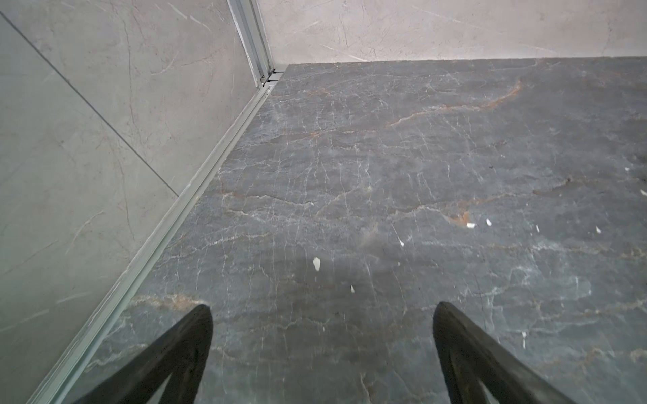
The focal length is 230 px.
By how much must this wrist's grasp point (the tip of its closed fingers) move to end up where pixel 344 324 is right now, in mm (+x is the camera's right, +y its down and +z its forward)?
(16, 35, 65)

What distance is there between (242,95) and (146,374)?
440mm

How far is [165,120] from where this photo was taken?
299 millimetres

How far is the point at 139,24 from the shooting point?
258 mm

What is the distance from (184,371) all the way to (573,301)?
8.79 inches

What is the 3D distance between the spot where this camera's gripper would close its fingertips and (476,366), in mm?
54

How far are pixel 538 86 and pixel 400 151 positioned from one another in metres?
0.20

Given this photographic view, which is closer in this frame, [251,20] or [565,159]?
[565,159]

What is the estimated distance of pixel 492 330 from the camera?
145mm

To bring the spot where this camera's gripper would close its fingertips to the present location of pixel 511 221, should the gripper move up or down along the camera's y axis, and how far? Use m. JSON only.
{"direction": "up", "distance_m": 0.029}

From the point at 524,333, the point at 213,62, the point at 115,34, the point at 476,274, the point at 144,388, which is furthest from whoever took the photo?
the point at 213,62

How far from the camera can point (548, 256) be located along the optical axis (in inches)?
6.51

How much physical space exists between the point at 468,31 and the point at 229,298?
17.72 inches

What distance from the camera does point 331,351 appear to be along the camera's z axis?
151mm

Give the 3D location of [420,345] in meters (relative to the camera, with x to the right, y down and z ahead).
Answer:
(0.063, 0.092, 0.146)

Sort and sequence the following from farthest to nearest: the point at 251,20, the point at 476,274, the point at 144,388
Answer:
1. the point at 251,20
2. the point at 476,274
3. the point at 144,388

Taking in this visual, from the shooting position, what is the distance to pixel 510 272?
0.16 m

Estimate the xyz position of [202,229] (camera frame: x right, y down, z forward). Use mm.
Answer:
(-121, 34, 227)

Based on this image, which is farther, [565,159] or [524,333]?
[565,159]

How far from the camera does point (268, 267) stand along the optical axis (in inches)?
7.58

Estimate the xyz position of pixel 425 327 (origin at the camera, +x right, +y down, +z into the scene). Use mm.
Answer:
(68, 84, 151)

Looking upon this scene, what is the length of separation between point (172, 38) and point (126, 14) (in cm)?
5.2

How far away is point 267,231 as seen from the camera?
0.21 m

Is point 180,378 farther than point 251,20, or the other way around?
point 251,20

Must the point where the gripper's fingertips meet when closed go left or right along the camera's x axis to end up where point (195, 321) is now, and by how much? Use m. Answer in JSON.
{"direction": "left", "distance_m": 0.048}

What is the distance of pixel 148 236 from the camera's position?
294 mm

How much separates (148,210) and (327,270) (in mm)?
255
